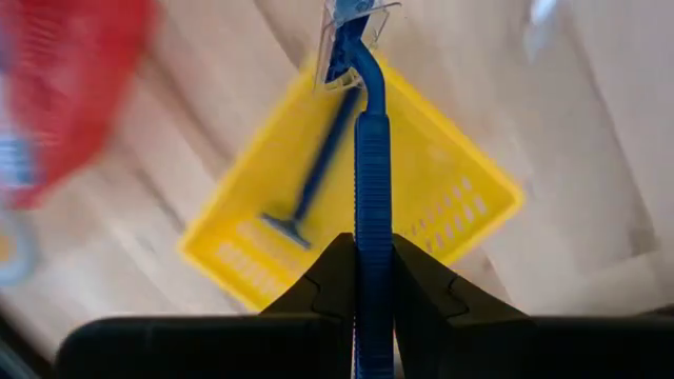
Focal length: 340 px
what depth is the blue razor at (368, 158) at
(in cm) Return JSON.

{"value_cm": 9.6}

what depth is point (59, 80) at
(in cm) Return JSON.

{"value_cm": 18.0}

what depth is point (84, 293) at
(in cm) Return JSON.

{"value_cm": 29.8}

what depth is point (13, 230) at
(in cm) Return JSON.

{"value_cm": 27.6}

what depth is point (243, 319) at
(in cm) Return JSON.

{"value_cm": 3.8}

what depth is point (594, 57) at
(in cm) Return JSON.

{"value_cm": 17.4}

